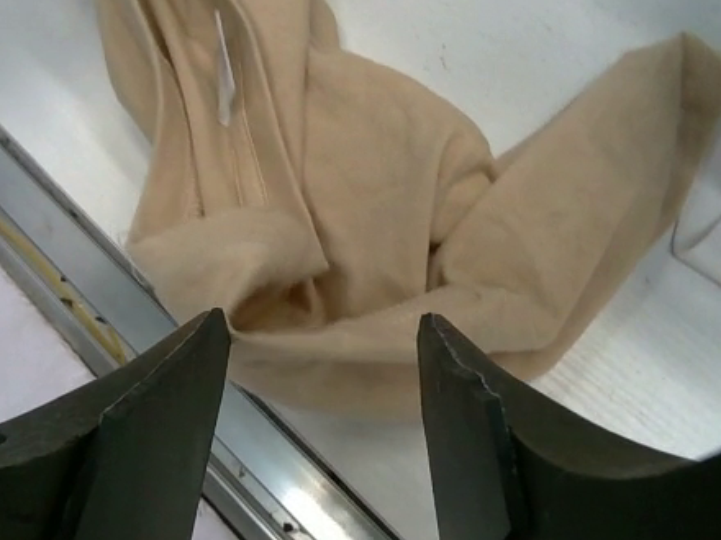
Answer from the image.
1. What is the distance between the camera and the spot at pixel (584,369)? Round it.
24 centimeters
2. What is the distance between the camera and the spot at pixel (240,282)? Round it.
18 centimeters
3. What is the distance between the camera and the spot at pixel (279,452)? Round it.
25 centimeters
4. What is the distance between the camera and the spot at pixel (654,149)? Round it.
23 centimeters
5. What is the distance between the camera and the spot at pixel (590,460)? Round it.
7 centimeters
